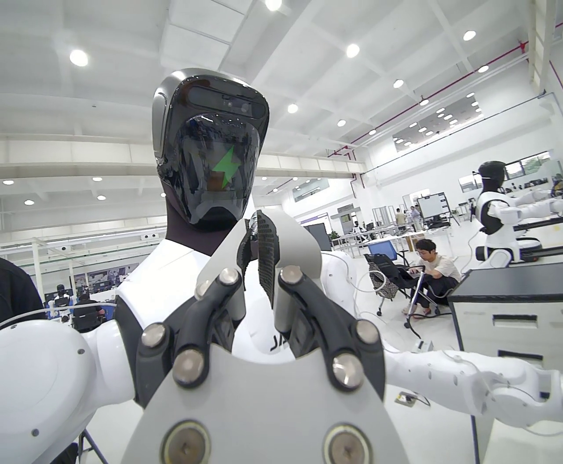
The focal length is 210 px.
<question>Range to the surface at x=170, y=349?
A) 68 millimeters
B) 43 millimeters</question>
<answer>A)</answer>
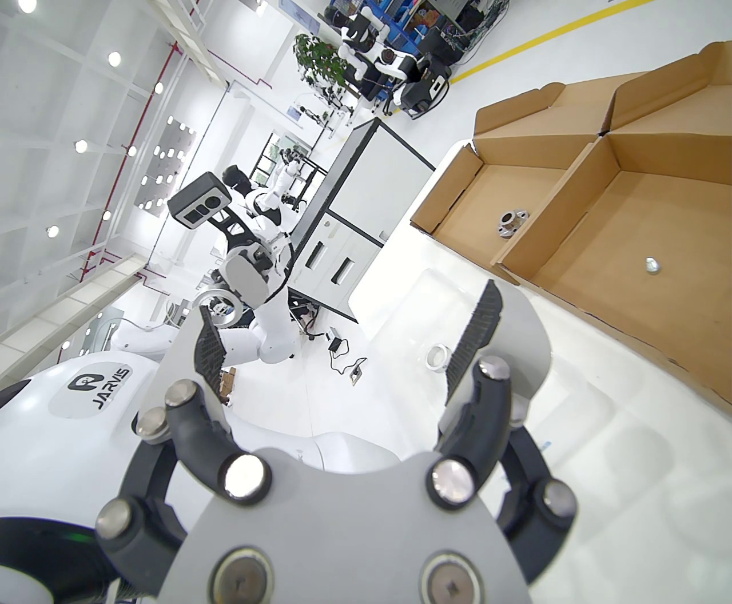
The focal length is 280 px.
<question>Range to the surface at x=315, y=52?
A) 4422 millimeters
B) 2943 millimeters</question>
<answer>B)</answer>
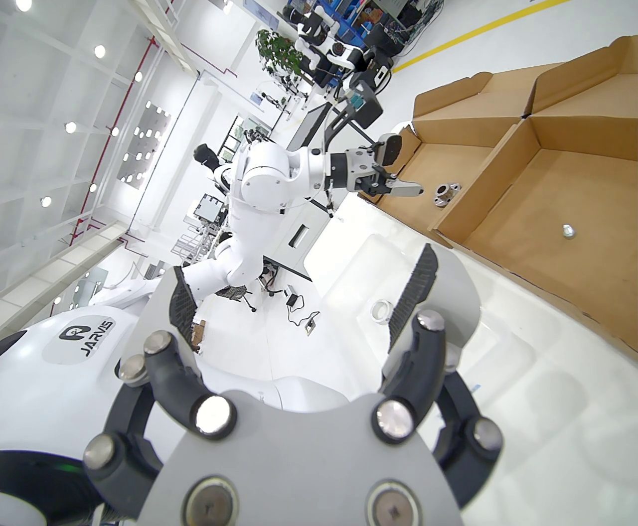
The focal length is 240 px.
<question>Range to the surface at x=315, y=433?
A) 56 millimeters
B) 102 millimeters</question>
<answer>A)</answer>
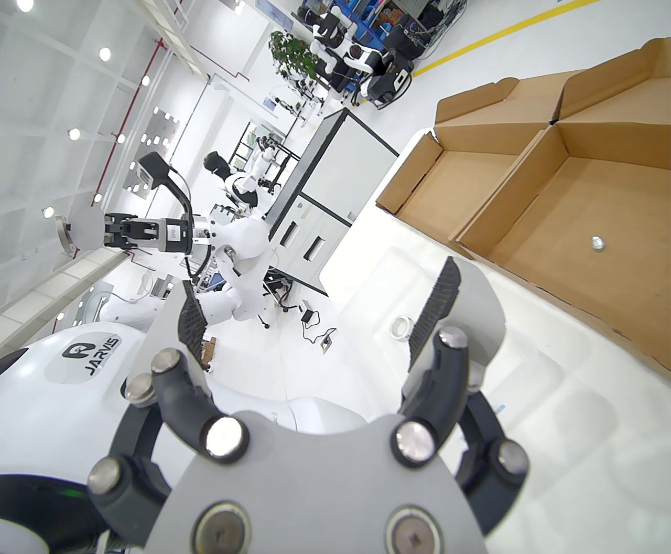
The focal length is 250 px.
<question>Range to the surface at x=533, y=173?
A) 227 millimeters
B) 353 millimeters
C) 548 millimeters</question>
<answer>B)</answer>
